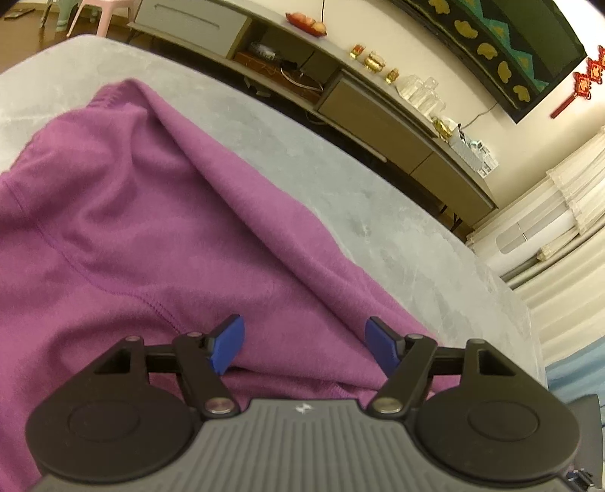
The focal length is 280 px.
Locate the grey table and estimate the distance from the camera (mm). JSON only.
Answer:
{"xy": [397, 235], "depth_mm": 361}

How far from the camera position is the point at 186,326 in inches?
5.78

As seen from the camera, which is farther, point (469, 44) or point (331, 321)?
point (469, 44)

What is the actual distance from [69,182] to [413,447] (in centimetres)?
22.1

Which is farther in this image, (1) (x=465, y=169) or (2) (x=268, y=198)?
(1) (x=465, y=169)

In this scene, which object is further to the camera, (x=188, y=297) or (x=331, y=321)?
(x=331, y=321)

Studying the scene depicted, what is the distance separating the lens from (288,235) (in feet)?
0.582

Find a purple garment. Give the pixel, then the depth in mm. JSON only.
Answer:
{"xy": [159, 235], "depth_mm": 172}

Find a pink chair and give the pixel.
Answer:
(104, 22)

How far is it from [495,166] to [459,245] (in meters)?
1.449

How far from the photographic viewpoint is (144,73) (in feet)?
0.865

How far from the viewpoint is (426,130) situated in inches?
45.42

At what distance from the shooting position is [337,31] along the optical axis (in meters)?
1.120

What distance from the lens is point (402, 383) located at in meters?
0.069

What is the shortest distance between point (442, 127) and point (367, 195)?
1336 millimetres

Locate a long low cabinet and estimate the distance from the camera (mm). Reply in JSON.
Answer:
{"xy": [378, 110], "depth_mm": 1099}

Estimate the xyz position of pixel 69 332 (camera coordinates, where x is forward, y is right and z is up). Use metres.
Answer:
(0.109, -0.126, -0.040)

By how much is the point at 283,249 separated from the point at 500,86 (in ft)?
5.473

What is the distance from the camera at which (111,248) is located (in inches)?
5.65

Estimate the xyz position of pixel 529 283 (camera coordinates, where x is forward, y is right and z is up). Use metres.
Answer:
(1.499, 1.570, -0.168)

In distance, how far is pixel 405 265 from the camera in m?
0.335
